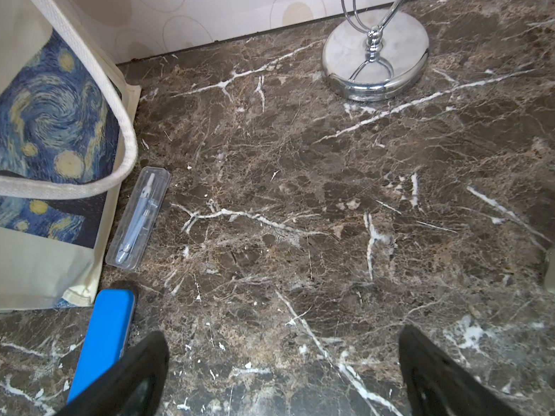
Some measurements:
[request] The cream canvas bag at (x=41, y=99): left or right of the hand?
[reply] For the cream canvas bag at (x=41, y=99), it's left.
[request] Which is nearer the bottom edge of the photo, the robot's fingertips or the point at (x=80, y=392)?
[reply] The point at (x=80, y=392) is nearer the bottom of the photo than the robot's fingertips.
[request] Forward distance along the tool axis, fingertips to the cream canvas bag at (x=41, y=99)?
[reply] About 19.2 centimetres, forward only.
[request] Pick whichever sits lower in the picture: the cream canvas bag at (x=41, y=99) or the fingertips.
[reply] In the picture, the fingertips appear lower than the cream canvas bag at (x=41, y=99).
